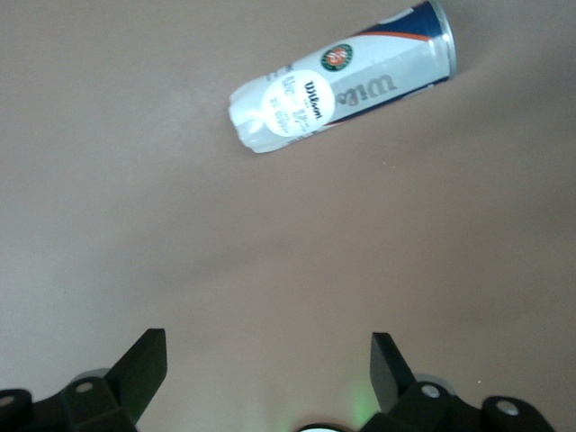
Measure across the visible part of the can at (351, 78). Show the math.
Actual size ≈ 20.9 cm
Edges: (237, 131), (451, 33)
Size in the image = √((451 − 237)² + (131 − 33)²) = 235 px
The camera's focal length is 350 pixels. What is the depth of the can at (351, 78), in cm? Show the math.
Depth = focal length × actual size / size in the image = 350 × 20.9 / 235 = 31.1 cm
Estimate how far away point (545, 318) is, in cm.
46.0
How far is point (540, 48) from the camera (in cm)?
34.1
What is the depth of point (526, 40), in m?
0.34
